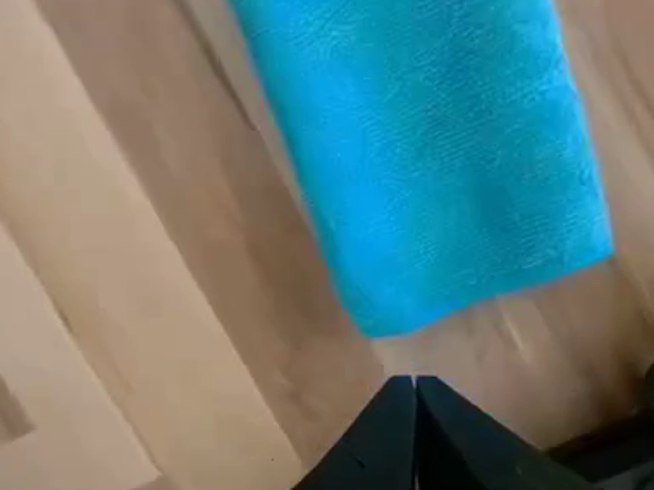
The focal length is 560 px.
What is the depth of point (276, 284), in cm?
19.0
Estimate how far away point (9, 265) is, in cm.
19.6
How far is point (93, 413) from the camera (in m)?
0.207
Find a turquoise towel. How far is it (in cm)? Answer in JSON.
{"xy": [422, 95], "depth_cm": 16.2}
